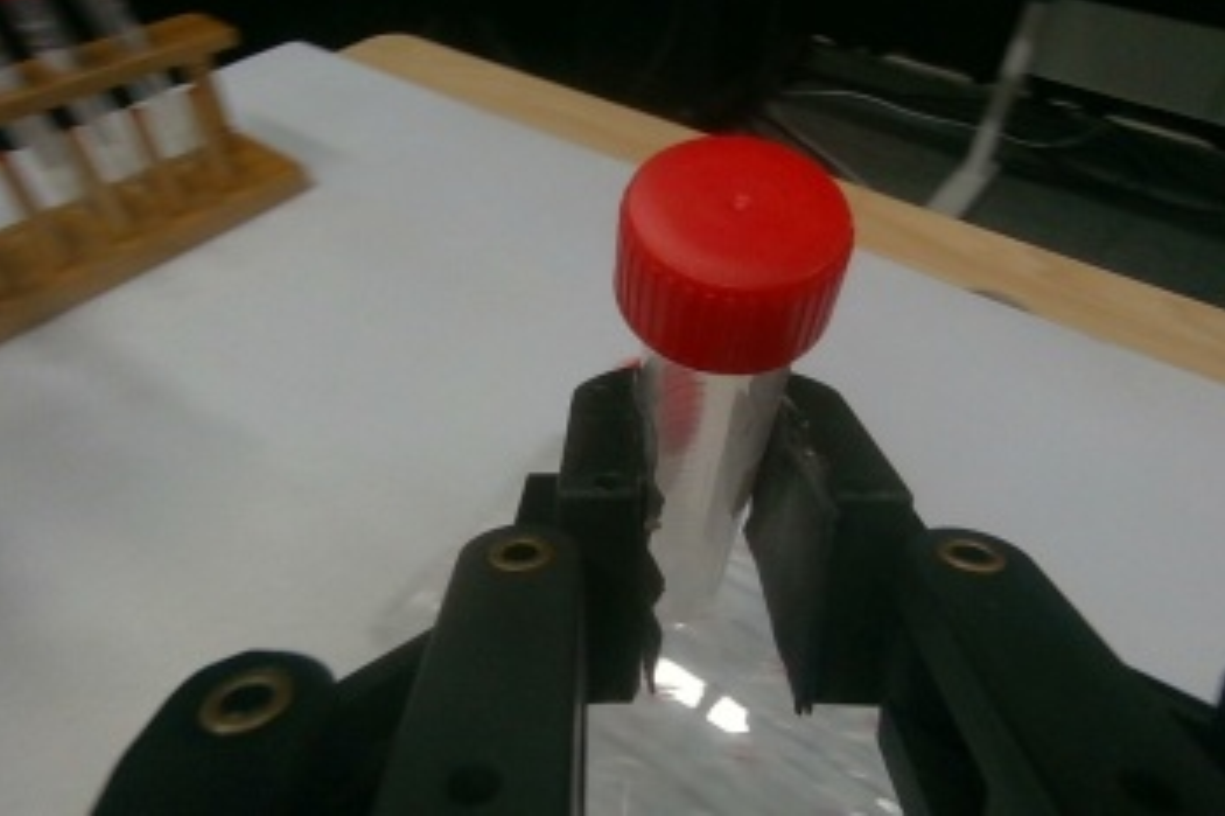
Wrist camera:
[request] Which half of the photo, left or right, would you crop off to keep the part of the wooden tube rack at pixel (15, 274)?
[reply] right
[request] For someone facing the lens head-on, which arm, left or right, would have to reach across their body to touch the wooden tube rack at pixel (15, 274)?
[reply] left
